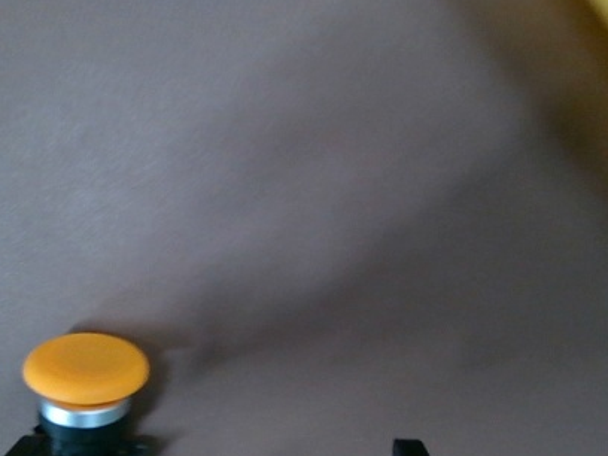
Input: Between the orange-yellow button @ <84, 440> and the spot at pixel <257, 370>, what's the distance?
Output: 6.3 cm
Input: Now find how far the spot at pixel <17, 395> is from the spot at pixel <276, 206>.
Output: 12.1 cm
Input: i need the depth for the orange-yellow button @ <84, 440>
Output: 18.2 cm
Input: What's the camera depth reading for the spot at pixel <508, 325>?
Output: 20.9 cm
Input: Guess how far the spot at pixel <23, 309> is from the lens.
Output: 20.2 cm
